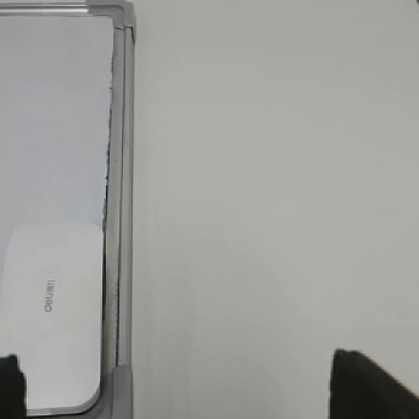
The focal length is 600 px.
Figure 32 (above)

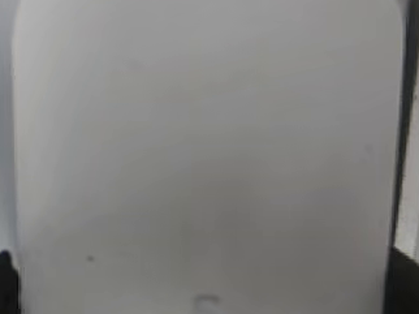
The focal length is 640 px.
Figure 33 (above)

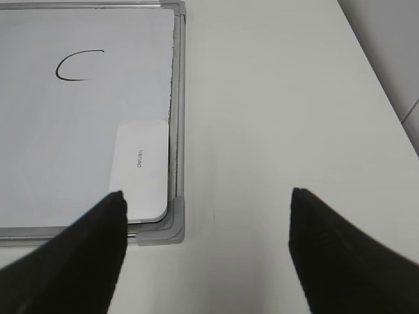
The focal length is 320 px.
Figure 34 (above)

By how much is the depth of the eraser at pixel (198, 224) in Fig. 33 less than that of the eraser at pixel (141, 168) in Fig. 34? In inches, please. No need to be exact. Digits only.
10

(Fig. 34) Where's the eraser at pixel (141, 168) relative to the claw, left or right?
left

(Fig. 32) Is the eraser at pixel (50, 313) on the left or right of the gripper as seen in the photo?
left

